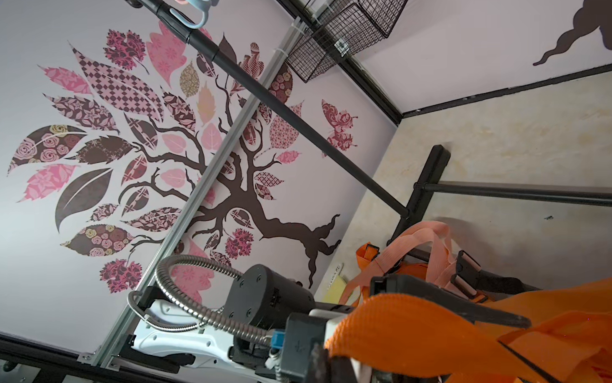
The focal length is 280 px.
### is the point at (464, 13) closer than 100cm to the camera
yep

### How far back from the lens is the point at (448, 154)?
69cm

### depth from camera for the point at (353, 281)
61cm

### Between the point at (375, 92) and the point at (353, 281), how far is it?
63cm

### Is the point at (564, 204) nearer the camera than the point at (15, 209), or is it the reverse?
the point at (564, 204)

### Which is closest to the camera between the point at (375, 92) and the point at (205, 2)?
the point at (205, 2)

